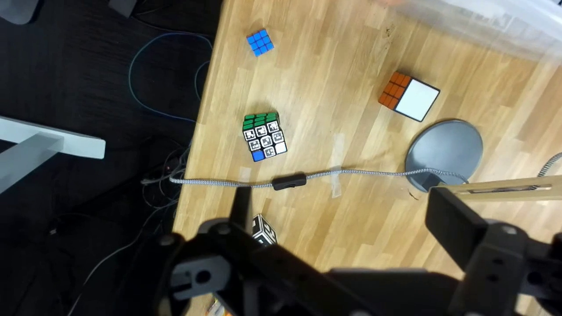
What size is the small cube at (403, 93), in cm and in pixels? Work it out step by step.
Actual size ~ 7.6 cm
Endpoints: (386, 85), (430, 107)
Size in pixels = sqrt((430 - 386)**2 + (107 - 85)**2) = 49 px
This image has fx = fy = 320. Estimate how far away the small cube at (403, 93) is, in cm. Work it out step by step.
Depth = focal length * actual size / size in pixels = 320 * 7.6 / 49 = 49.6 cm
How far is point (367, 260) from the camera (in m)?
0.683
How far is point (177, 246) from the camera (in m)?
0.104
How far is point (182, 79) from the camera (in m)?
1.189
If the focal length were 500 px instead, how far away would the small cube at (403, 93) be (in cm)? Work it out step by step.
Depth = focal length * actual size / size in pixels = 500 * 7.6 / 49 = 77.6 cm
